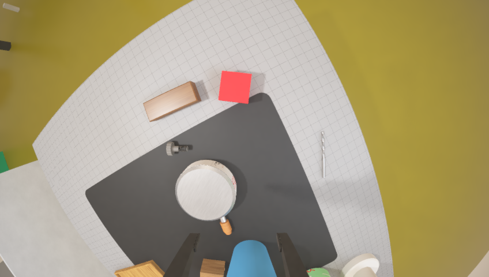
The z-distance from the camera to point (314, 227) is 31cm.
The distance from the fingertips to the drill bit is 19cm.
Pointing the TCP at the bolt means moving it in the image up.
Viewed through the wrist-mounted camera, the block at (212, 268) is displaced vertically from the gripper's boresight by 16cm down.
Along the tool axis, the block at (212, 268) sits beyond the tool tip by 11cm.
